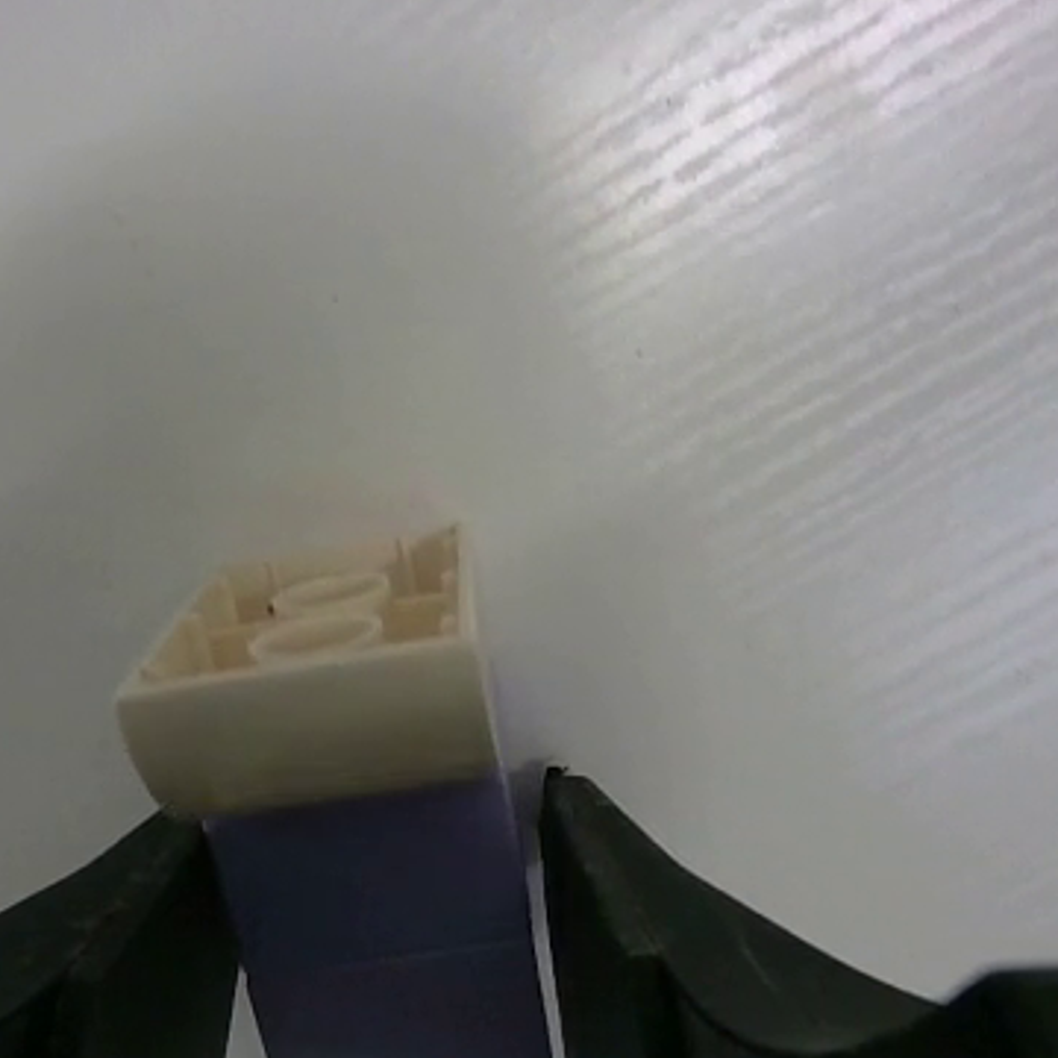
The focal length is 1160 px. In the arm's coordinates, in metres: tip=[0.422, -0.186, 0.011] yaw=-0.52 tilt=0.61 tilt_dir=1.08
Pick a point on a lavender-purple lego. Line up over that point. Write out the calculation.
Lavender-purple lego: pixel (377, 906)
Where the gripper would land: (390, 800)
Error right in the picture ≈ 0.000 m
Error up in the picture ≈ 0.001 m
Picture right, in the arm's axes = (cos(yaw), sin(yaw)) = (cos(-0.52), sin(-0.52)) = (0.868, -0.497)
Picture up, in the arm's axes = (-sin(yaw), cos(yaw)) = (0.497, 0.868)
Move = error right × picture right + error up × picture up = 0.000 × (0.868, -0.497) + 0.001 × (0.497, 0.868) = (0.000, 0.001) m
Goal = tip + move = (0.422, -0.186) + (0.000, 0.001) = (0.422, -0.185) m
Length of the move = √(0.000² + 0.001²) = 0.001 m
Lined up already (within 0.02 m)? 0.001 < 0.02, so yes
